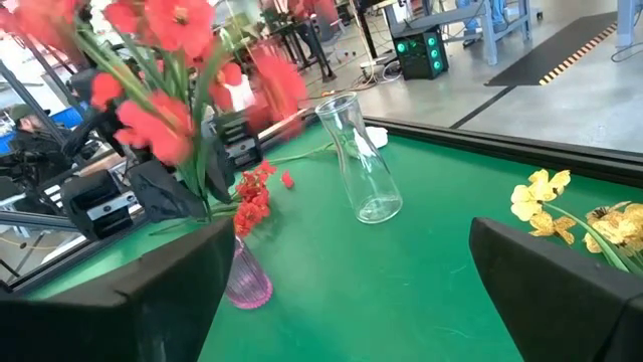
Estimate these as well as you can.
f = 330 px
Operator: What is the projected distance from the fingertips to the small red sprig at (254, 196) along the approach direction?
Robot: 34.6 cm
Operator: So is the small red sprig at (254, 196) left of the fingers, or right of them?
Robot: left
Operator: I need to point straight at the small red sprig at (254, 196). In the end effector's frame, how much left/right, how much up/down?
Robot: left by 10.8 cm, down by 13.8 cm
